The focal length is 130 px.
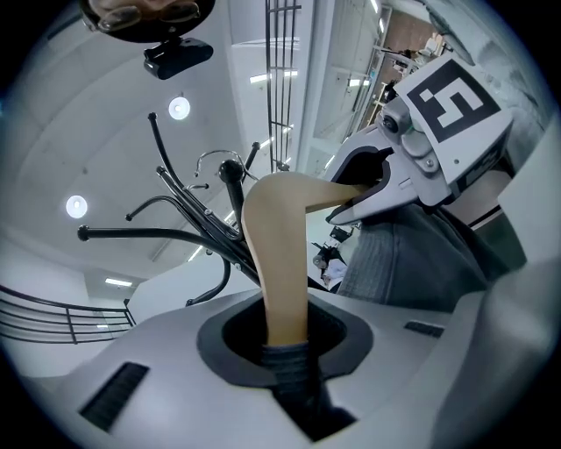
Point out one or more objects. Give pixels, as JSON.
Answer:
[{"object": "hook", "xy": [230, 169]}]

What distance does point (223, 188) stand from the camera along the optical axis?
5994 mm
